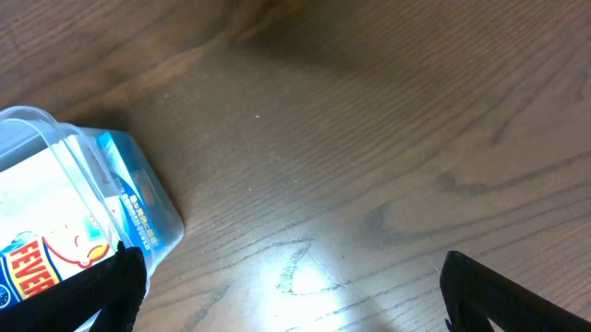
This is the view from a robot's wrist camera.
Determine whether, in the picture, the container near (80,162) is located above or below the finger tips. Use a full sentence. The container near (80,162) appears above the finger tips in the picture.
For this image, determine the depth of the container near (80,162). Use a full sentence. The range from the camera to the container near (80,162) is 0.179 m.
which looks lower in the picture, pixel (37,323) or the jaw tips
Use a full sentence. In the picture, pixel (37,323) appears lower than the jaw tips.
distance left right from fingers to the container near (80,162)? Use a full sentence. Lining my fingers up with the container near (80,162) takes a sideways move of 0.128 m left.
